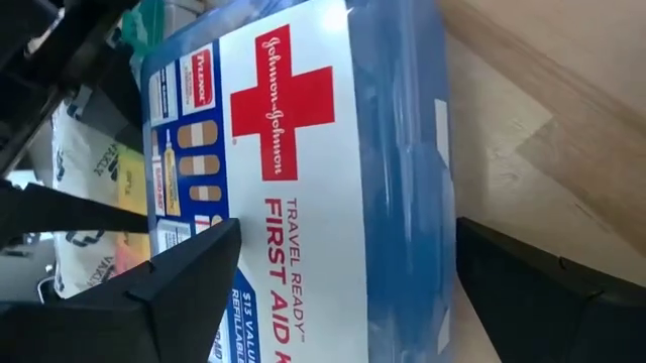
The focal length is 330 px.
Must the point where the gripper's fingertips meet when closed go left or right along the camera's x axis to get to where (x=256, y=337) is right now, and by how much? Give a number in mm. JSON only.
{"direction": "left", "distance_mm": 33}

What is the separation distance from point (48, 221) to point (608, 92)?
8.26 inches

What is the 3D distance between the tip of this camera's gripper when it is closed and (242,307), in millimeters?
47

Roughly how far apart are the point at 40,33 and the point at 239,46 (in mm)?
70

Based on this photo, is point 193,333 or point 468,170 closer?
point 193,333

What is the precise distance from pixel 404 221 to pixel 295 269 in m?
0.038

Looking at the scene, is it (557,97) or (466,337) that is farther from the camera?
(466,337)

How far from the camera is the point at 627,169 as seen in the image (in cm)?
8.4

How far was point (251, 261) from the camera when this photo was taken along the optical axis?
11.1 cm

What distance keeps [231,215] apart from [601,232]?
0.110 m

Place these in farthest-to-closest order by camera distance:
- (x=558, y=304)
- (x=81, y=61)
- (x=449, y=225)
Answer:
(x=81, y=61) > (x=449, y=225) > (x=558, y=304)

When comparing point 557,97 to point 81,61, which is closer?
point 557,97

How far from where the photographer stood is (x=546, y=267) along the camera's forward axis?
0.233 ft

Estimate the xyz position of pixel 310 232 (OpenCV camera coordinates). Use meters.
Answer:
(-0.004, 0.015, 0.096)

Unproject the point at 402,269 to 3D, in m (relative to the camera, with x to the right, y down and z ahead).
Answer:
(0.020, 0.023, 0.084)

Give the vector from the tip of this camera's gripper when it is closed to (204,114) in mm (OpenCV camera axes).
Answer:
(-54, -43, 12)

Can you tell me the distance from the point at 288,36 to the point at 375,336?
0.288ft

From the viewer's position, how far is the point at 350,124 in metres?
0.086

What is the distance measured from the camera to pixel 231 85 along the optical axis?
0.111 m

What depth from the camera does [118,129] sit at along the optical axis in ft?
0.521

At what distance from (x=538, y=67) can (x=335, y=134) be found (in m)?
0.063

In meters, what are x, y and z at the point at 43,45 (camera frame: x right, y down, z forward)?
(-0.108, -0.052, 0.126)

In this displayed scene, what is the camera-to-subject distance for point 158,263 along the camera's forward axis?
7.2 cm

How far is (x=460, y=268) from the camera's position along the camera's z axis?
10.0cm

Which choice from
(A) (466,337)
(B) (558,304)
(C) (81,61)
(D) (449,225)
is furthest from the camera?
(C) (81,61)

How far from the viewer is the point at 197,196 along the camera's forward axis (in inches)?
4.98

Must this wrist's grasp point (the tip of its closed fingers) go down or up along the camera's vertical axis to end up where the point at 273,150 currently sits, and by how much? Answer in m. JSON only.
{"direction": "up", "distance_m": 0.028}
